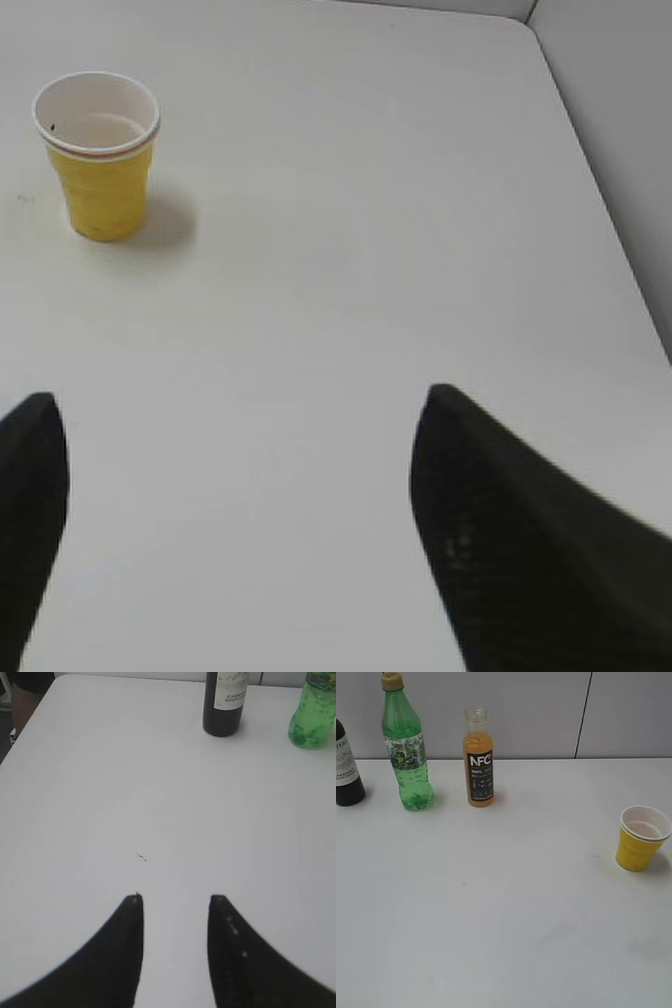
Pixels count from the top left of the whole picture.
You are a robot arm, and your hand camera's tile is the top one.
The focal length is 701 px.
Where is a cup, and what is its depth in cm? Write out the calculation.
Location: (99, 157)
Endpoints: (82, 72), (136, 230)
Apparent span = √((136 - 82)² + (230 - 72)²) = 167 px
Physical span ≈ 9.7 cm
Depth = focal length · physical span / apparent span = 701 · 9.7 / 167 = 40.7 cm
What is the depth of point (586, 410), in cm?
39.0
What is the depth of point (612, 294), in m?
0.44
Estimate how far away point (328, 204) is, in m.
0.48
